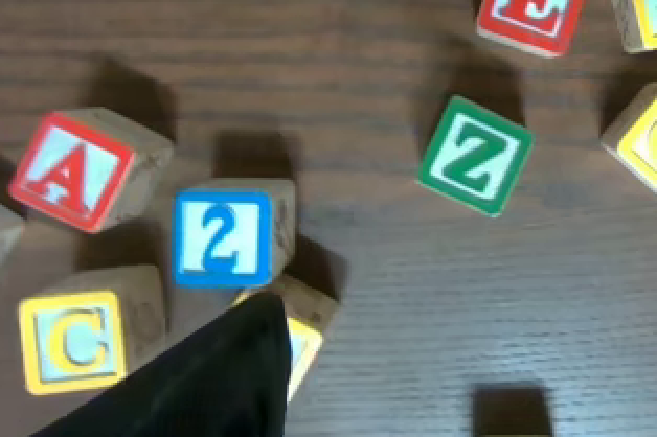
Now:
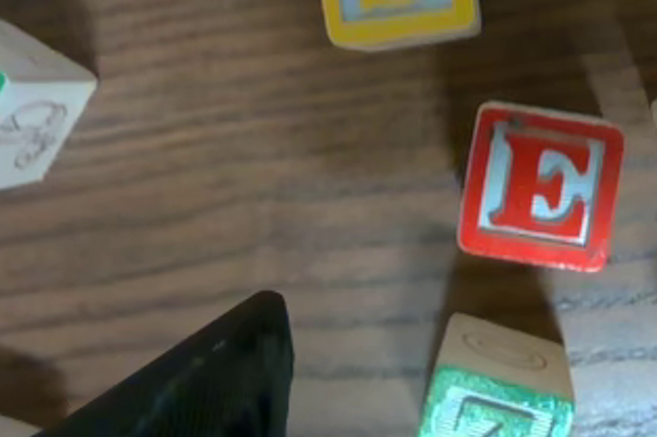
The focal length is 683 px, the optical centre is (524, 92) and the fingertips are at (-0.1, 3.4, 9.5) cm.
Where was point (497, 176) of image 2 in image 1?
out of view
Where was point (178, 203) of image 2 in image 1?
out of view
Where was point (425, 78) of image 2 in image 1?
out of view
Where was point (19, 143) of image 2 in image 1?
out of view
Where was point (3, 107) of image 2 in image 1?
out of view
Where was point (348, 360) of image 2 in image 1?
[379, 118]
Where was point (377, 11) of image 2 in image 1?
out of view
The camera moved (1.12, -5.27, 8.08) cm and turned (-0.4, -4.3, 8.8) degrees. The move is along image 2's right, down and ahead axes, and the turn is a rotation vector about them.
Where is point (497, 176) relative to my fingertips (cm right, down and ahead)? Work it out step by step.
In image 1: out of view, so can't triangulate
Depth by eye ≈ 13.7 cm
Right of the camera = (x - centre x) · depth / focal length = (497 - 524) · 13.7 / 683 = -0.5 cm
Down from the camera = (y - centre y) · depth / focal length = (176 - 92) · 13.7 / 683 = 1.7 cm
Offset = (right, down, depth) - fingertips = (-0.5, 1.7, 13.7) - (-0.1, 3.4, 9.5) = (-0.4, -1.7, 4.2) cm
Between the fingers? no
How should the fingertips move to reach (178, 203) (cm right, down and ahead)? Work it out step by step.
In image 1: out of view, so can't triangulate
Depth by eye ≈ 16.6 cm
Right of the camera = (x - centre x) · depth / focal length = (178 - 524) · 16.6 / 683 = -8.4 cm
Down from the camera = (y - centre y) · depth / focal length = (203 - 92) · 16.6 / 683 = 2.7 cm
Offset = (right, down, depth) - fingertips = (-8.4, 2.7, 16.6) - (-0.1, 3.4, 9.5) = (-8.3, -0.7, 7.1) cm
Between the fingers? no
